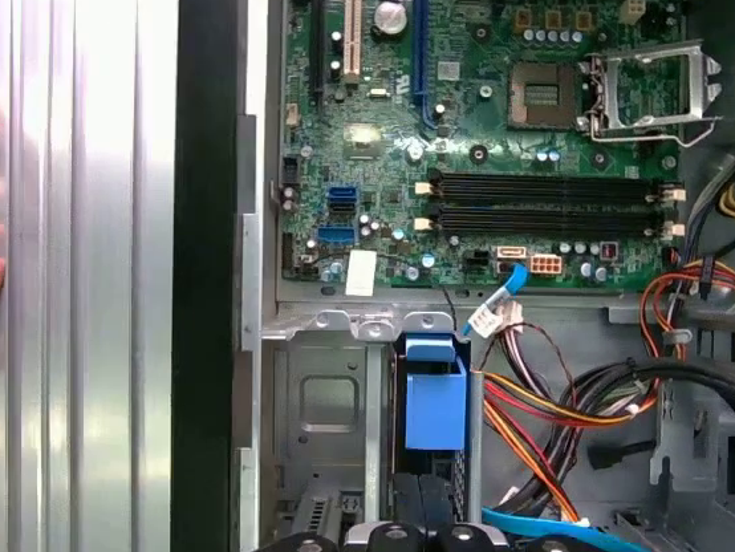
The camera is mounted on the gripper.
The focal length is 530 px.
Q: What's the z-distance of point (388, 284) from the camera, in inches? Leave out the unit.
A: 12.8
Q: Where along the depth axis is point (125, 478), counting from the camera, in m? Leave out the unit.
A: 0.340
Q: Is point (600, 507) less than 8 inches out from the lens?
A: No
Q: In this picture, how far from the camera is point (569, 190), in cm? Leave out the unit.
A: 31.5
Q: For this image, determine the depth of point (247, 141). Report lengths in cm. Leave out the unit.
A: 17.2
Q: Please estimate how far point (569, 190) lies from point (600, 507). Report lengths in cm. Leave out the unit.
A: 20.6
